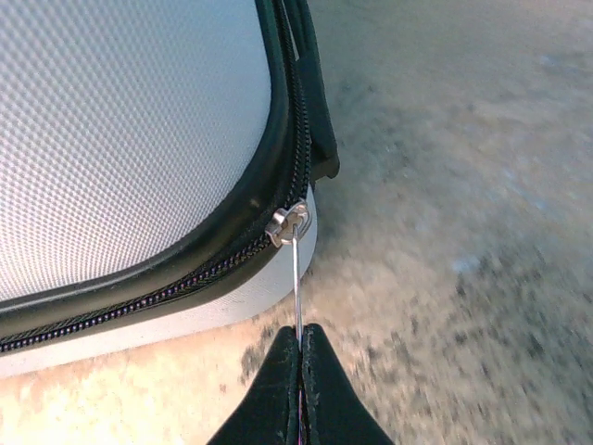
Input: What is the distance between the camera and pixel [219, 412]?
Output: Around 181 mm.
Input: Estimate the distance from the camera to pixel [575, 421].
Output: Around 154 mm.
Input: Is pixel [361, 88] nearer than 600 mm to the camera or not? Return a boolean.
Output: True
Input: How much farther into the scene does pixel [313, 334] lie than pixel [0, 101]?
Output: Around 21 mm.
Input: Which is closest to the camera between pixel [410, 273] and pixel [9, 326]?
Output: Pixel [9, 326].
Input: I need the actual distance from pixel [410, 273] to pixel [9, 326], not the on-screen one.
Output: Around 168 mm.
